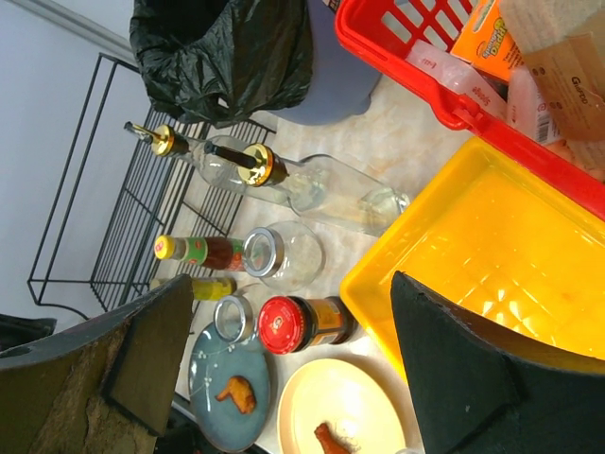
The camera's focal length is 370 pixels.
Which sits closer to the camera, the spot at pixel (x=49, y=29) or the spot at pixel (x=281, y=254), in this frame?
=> spot at pixel (x=281, y=254)
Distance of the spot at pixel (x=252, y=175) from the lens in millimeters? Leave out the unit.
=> 299
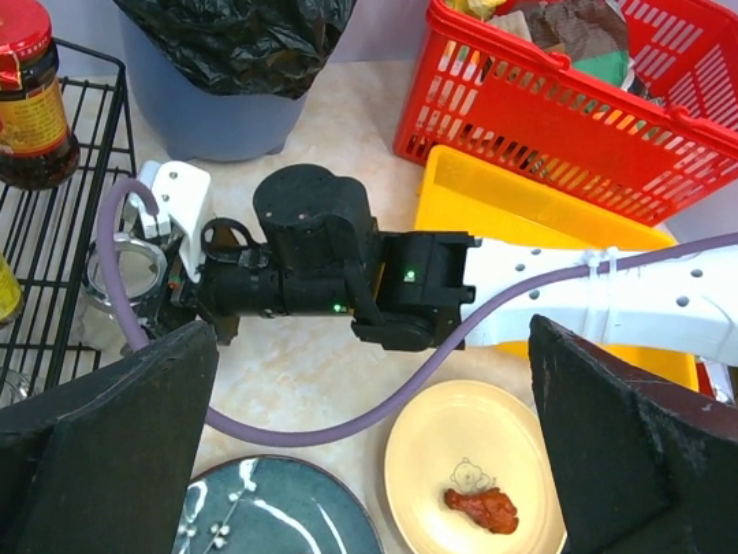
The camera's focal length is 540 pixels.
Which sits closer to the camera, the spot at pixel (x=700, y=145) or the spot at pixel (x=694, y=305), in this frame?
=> spot at pixel (x=694, y=305)
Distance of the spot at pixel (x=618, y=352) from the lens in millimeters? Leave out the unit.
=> 693
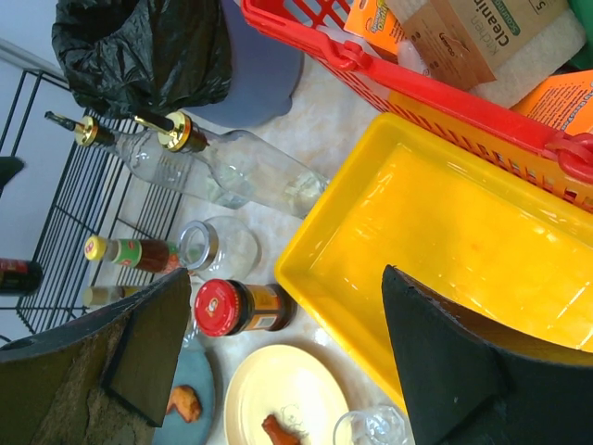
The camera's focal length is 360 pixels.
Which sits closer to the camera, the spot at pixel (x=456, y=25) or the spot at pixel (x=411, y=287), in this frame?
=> spot at pixel (x=411, y=287)
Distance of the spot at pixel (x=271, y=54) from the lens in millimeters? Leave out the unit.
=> 500
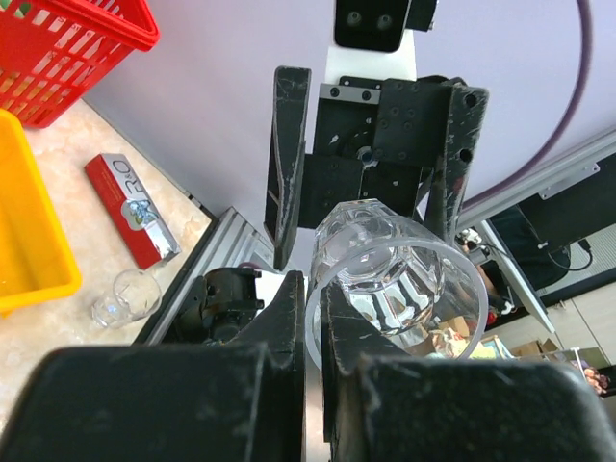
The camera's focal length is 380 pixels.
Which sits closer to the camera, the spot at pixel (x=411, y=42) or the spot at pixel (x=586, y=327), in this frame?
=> spot at pixel (x=411, y=42)
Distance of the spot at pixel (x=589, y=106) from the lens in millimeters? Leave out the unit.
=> 620
